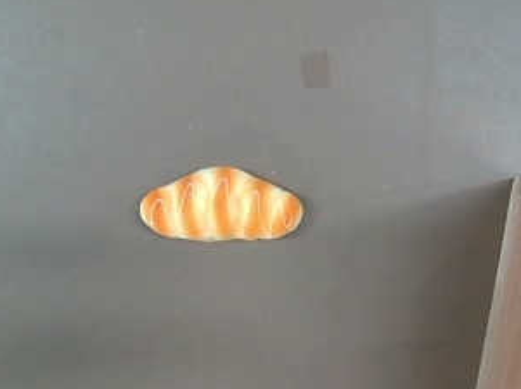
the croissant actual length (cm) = 13
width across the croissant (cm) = 6
